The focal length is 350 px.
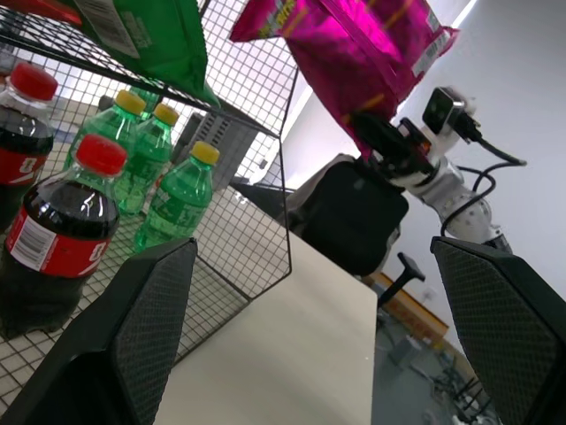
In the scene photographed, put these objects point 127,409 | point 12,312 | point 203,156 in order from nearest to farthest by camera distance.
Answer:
point 127,409, point 12,312, point 203,156

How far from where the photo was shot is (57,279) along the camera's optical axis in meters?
0.241

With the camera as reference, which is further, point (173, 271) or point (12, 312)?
point (12, 312)

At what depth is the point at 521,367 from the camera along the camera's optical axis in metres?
0.065

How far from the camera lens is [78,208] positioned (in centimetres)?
23.1

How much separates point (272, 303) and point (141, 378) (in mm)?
448

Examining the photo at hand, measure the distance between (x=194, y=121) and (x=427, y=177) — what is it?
0.500m

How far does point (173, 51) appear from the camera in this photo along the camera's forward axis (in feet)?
0.610

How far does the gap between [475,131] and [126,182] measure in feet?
1.361

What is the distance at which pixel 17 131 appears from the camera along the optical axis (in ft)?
0.891

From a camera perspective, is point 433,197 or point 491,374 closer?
point 491,374

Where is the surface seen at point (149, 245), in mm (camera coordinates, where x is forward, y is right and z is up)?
(391, -147, -32)

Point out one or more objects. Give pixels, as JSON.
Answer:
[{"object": "raised bag", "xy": [354, 44]}]

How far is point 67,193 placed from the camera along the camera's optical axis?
229 millimetres

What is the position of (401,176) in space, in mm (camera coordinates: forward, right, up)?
(427, 149, 50)

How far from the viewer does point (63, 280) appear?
0.244m

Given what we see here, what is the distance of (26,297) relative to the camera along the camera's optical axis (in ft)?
0.786

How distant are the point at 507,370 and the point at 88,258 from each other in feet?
0.839
